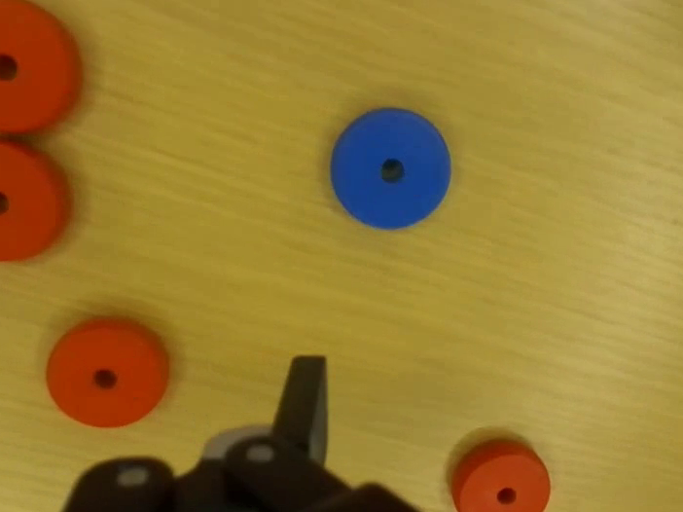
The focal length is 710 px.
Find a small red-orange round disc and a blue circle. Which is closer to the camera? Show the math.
Small red-orange round disc: at (501, 481), depth ~ 26.4 cm
Blue circle: at (388, 157), depth ~ 22.3 cm
Compare the depths: 22.3 < 26.4
Closer to the camera: blue circle
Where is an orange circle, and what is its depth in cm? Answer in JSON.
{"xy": [8, 53], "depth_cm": 19.8}
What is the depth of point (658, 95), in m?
0.237
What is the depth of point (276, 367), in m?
0.247
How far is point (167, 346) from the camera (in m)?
0.239
